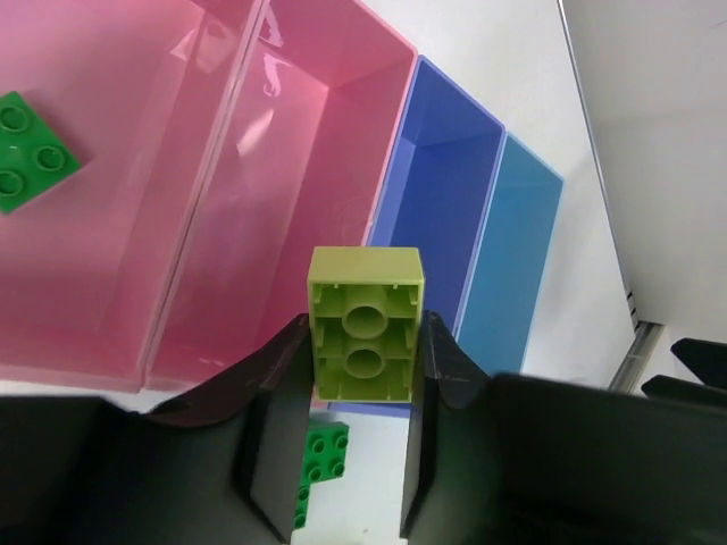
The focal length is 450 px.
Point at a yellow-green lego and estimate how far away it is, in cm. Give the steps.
Location: (365, 288)
Opposite edges: (366, 246), (366, 401)
Apparent size = 401 - 246 = 155 px
True size ≈ 4.8 cm
Distance = focal length · true size / apparent size = 450 · 4.8 / 155 = 13.9 cm
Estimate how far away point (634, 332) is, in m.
0.63
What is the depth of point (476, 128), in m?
0.26
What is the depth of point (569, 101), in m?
0.43
